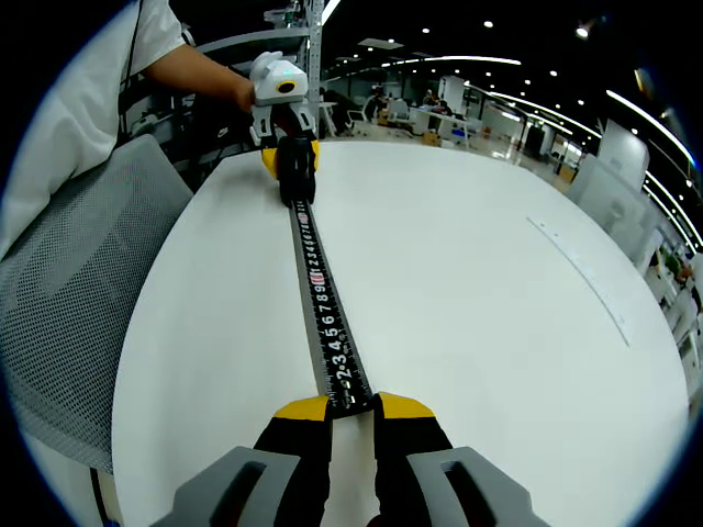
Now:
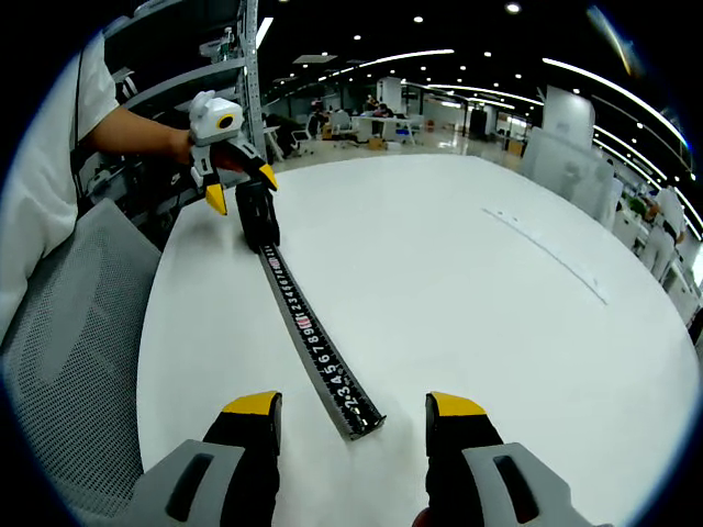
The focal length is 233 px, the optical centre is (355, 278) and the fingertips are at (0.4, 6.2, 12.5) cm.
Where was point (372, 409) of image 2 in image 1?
[365, 387]
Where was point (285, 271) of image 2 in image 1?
[311, 227]
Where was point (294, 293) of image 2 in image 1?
[316, 249]
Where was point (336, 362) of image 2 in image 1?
[340, 327]
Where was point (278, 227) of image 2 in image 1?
[314, 186]
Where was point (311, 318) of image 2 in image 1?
[326, 277]
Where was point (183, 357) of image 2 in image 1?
[188, 294]
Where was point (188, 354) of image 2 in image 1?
[193, 292]
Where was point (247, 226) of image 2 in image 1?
[283, 179]
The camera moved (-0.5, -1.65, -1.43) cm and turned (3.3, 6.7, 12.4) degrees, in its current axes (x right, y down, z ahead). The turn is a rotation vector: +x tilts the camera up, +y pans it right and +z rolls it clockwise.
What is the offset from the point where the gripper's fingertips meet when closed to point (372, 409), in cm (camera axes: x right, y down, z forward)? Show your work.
Same point in image 1: (365, 387)
Lens distortion: too large to triangulate
Depth by eye ≈ 13.2 cm
Right of the camera ≈ 1.1 cm
Down from the camera ≈ 8.4 cm
From the fingertips = (right, down, depth) - fingertips = (1.1, 8.4, 13.2) - (0.4, 6.2, 12.5) = (0.7, 2.2, 0.7) cm
If I closed now, would that point be between the fingertips? no
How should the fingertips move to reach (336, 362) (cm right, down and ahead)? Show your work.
Same point in image 1: (340, 327)
Lens distortion: too large to triangulate
Depth by eye ≈ 16.3 cm
Right of the camera ≈ -1.4 cm
Down from the camera ≈ 6.2 cm
From the fingertips = (right, down, depth) - fingertips = (-1.4, 6.2, 16.3) - (0.4, 6.2, 12.5) = (-1.8, 0.0, 3.8) cm
If I closed now, would that point be between the fingertips? no
